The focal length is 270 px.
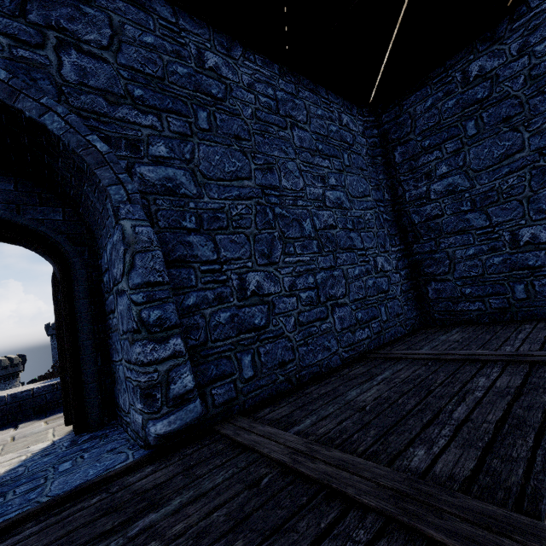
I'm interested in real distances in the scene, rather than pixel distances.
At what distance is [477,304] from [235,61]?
6.86 meters

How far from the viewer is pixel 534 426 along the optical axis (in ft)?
6.59

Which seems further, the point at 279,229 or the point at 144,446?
the point at 279,229

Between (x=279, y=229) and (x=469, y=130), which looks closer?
(x=279, y=229)

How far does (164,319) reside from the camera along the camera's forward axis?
2822 mm

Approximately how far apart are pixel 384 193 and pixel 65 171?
6536 millimetres

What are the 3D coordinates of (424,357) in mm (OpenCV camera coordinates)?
(2310, 1282, 4164)

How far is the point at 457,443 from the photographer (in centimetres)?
198

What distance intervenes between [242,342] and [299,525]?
2205 mm

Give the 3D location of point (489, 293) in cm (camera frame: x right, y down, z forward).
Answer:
(466, 43, 588)

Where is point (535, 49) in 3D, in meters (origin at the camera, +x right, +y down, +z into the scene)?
(4.90, -4.17, 5.10)

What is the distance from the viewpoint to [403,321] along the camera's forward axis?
20.5 feet

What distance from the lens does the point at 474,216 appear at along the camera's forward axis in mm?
5984

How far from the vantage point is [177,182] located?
11.5ft

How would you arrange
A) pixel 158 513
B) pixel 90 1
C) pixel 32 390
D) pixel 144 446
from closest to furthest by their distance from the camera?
pixel 158 513 → pixel 144 446 → pixel 90 1 → pixel 32 390

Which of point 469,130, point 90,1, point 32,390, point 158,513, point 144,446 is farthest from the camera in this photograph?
point 469,130

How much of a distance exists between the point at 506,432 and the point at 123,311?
3.54 meters

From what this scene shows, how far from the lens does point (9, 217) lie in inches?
132

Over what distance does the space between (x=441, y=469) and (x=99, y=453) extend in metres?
3.22

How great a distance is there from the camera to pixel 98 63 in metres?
3.21

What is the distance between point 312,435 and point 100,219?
135 inches

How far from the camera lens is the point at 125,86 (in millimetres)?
3359

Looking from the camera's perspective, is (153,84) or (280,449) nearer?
(280,449)
